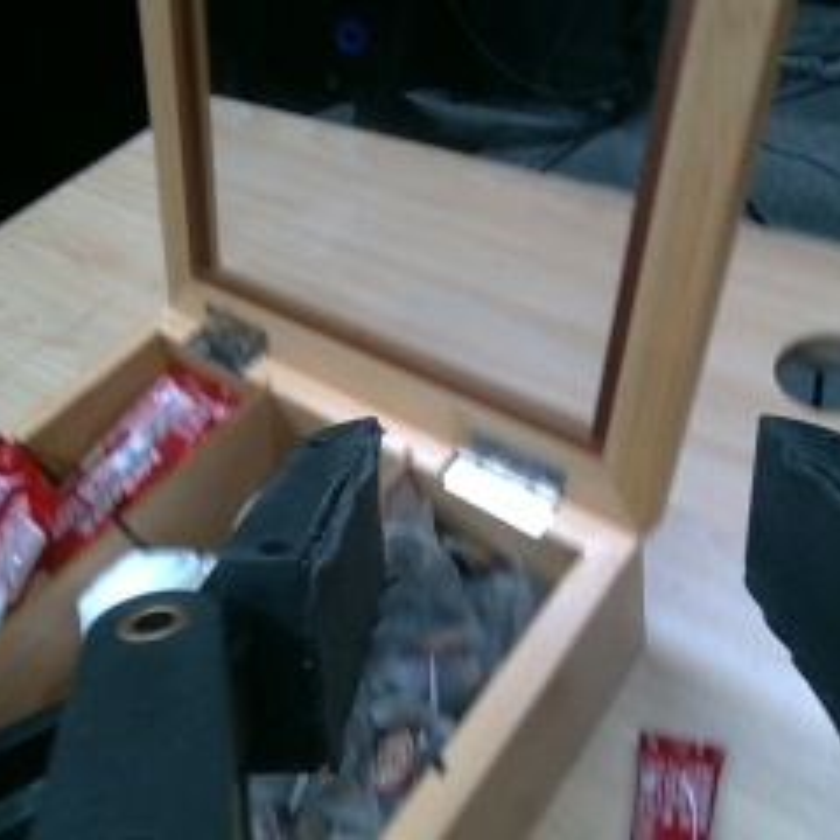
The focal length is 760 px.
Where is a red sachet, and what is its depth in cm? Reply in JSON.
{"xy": [680, 761], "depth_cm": 23.5}
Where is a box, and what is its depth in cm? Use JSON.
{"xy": [568, 470], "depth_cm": 22.3}
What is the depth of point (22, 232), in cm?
52.8
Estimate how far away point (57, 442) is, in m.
0.291
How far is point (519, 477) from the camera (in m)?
0.233
